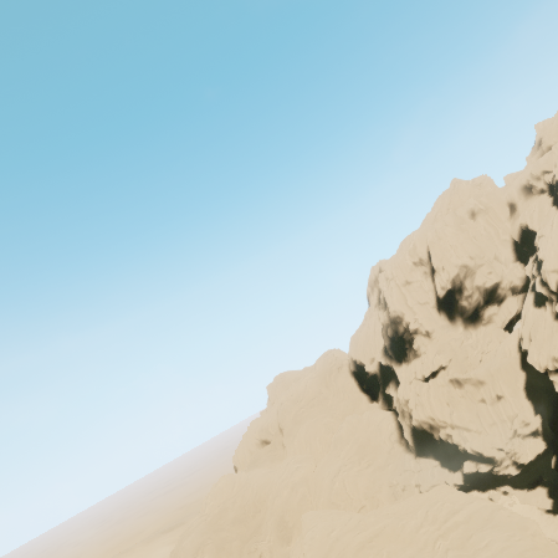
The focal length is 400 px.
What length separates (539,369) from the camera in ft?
165

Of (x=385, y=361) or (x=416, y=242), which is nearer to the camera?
(x=416, y=242)

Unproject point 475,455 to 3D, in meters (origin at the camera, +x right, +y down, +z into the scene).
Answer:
(28.84, 25.72, 58.23)

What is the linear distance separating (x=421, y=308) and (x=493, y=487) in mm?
28177

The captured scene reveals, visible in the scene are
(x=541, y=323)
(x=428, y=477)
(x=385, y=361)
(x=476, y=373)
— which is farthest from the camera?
(x=385, y=361)

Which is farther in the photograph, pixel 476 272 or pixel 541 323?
pixel 476 272

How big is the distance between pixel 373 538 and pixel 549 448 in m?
28.6

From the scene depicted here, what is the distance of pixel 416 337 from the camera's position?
6629 centimetres

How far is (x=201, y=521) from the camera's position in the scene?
76.3m

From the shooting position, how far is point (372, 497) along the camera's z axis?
68.0m

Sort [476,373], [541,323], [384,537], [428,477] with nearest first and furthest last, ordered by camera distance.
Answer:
[384,537], [541,323], [476,373], [428,477]

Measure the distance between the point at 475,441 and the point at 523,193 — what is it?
140ft

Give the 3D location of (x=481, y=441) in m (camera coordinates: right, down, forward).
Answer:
(29.30, 23.36, 57.24)

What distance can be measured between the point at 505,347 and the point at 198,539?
199 ft

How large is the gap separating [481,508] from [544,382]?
19805 mm

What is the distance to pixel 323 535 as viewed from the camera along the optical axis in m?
45.0

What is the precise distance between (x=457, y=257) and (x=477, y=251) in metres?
4.72

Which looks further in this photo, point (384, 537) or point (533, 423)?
point (533, 423)

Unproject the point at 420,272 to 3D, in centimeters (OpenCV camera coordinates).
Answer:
(2406, -112, 6633)

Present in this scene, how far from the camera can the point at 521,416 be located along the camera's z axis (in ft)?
178

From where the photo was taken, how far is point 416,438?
6741cm

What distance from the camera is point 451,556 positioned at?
38599 mm

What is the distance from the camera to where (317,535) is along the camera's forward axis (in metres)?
45.4
